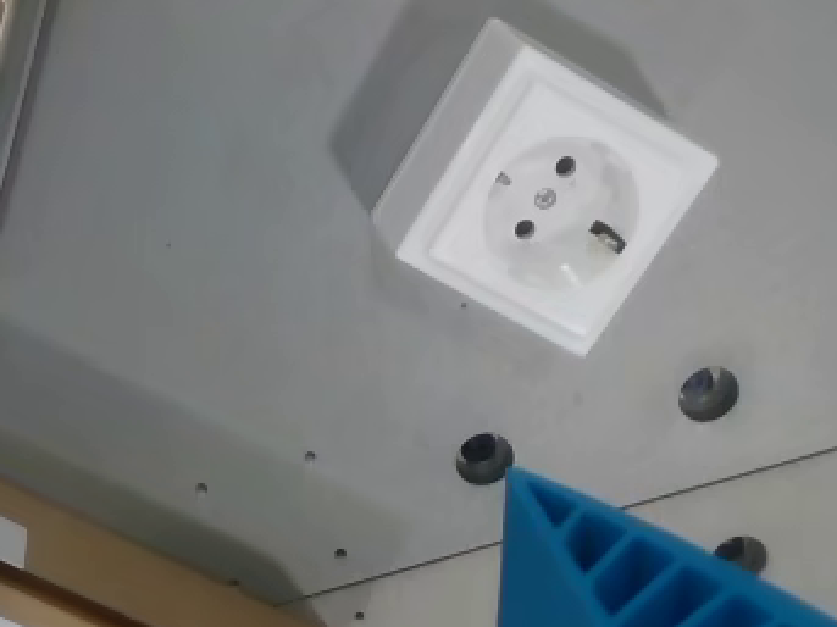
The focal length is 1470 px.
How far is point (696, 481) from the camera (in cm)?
47.2
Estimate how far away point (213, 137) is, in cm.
42.2
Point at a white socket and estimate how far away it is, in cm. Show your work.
Position in the image: (540, 191)
Endpoints: (426, 126), (649, 262)
Span in pixels = √((649 - 426)² + (262 - 126)²) = 261 px
Actual span ≈ 7.1 cm
Distance = focal length × actual span / span in pixels = 1470 × 7.1 / 261 = 40.0 cm
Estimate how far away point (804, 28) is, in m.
0.411
